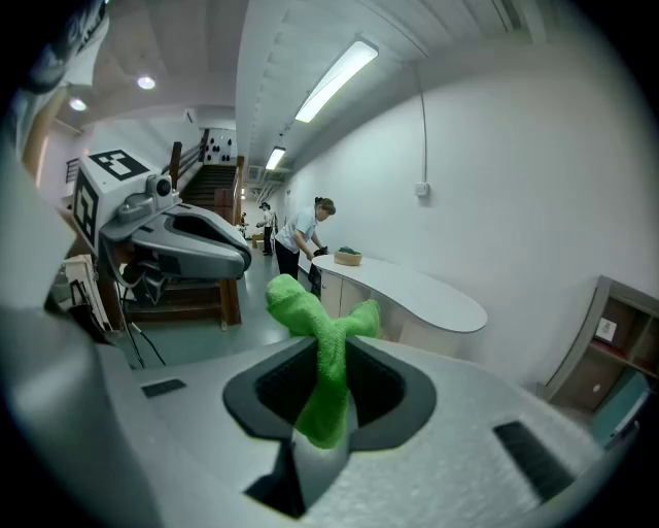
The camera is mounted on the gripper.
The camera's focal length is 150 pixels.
The white slab at (412, 290) is at a depth of 72.5 cm.
The spot at pixel (308, 191) is farther from the camera than the spot at pixel (400, 350) by 269.4 cm.
The z-distance from the camera to the cloth at (324, 351) is 10.1 cm.
Of the spot at pixel (196, 347) and the spot at pixel (369, 367), the more remote from the camera is the spot at pixel (196, 347).
The picture puts the spot at pixel (365, 345) at a depth of 9.0 cm.
The spot at pixel (261, 133) sits deeper in the scene than the spot at pixel (437, 263), by 127.5 cm.
